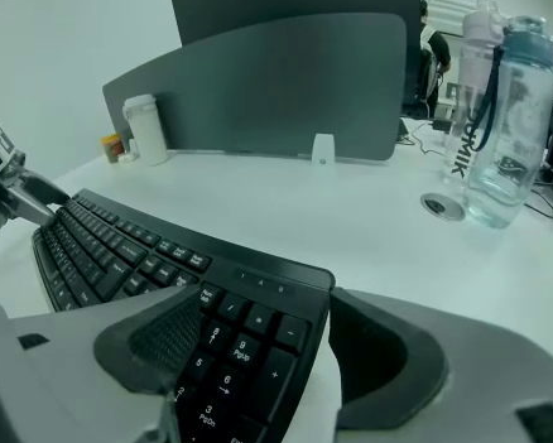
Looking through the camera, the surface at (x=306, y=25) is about 0.204 m away.
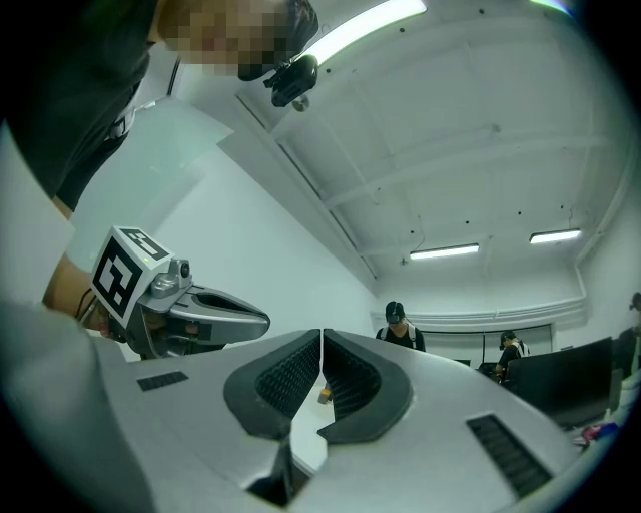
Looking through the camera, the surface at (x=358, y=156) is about 2.028 m away.
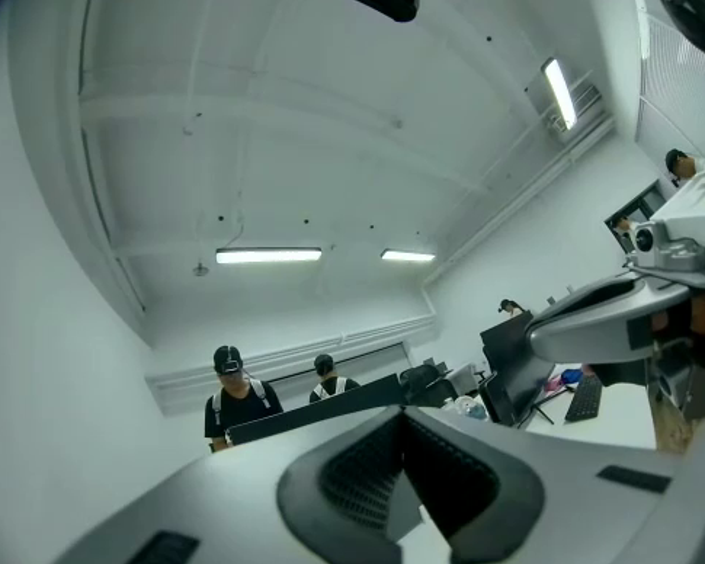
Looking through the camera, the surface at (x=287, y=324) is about 3.515 m away.
